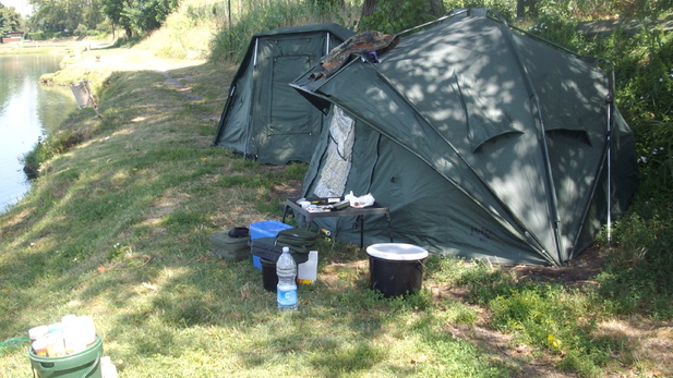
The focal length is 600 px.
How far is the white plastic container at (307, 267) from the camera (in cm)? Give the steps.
Edges: (310, 250), (308, 284)
Physical size ≈ 26.7 cm
Size in pixels = √((310 - 308)² + (284 - 250)²) = 34 px
Depth = focal length · physical size / size in pixels = 600 · 26.7 / 34 = 471.2 cm
